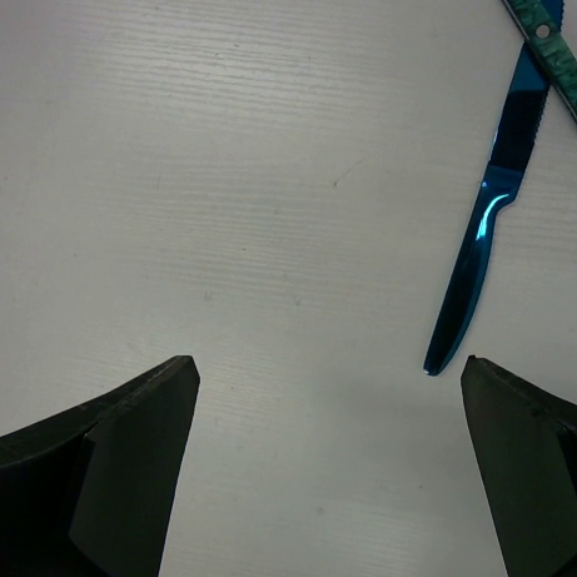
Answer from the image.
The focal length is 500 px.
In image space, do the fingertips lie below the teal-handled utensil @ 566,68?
yes

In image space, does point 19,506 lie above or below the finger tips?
below

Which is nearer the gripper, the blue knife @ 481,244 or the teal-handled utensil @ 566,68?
the blue knife

